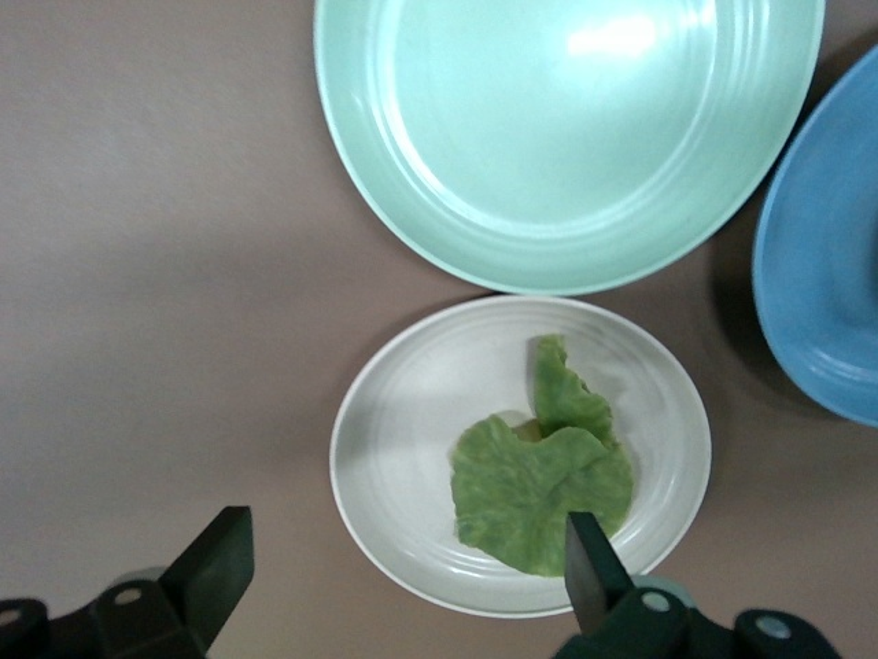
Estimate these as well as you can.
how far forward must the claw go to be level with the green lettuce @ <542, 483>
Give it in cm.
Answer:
Roughly 11.9 cm
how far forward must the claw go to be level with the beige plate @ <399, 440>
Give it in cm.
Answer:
Roughly 13.3 cm
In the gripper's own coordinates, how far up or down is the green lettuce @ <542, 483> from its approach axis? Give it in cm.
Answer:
Down 2.8 cm
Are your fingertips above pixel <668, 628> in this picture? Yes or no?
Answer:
Yes
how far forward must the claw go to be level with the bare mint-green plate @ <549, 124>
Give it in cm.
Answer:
Roughly 8.6 cm
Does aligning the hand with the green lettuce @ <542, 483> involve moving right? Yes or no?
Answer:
Yes
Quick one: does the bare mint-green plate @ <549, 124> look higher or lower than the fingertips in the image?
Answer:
Higher
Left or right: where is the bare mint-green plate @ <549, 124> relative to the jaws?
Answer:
Right
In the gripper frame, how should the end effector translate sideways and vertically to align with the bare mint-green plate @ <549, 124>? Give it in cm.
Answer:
Right 5.8 cm, up 15.0 cm
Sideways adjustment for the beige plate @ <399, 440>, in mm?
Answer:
Left 14 mm
